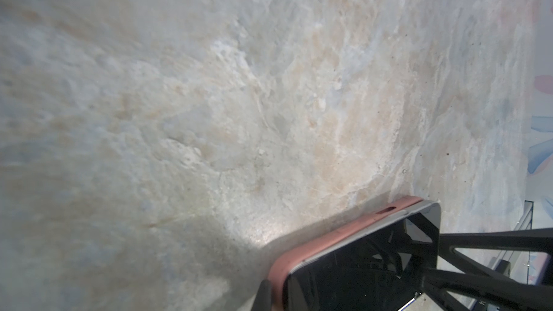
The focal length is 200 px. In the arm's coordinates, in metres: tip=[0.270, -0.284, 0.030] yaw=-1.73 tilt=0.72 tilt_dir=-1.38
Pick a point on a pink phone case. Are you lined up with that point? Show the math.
Pink phone case: pixel (277, 301)
Spot straight below the gripper: (253, 268)
Offset right in the image ≈ -0.002 m
Offset up in the image ≈ -0.001 m
Image right, in the arm's axes = (cos(yaw), sin(yaw)) = (cos(-1.73), sin(-1.73)) = (-0.159, -0.987)
Image up, in the arm's axes = (-sin(yaw), cos(yaw)) = (0.987, -0.159)
Move = offset right × image right + offset up × image up = -0.002 × (-0.159, -0.987) + (-0.001) × (0.987, -0.159) = (-0.001, 0.002) m
Goal = tip + move = (0.270, -0.284) + (-0.001, 0.002) = (0.269, -0.282) m
Length of the move = √((-0.001)² + 0.002²) = 0.002 m
Lined up (within 0.02 m)? 0.002 < 0.02, so yes
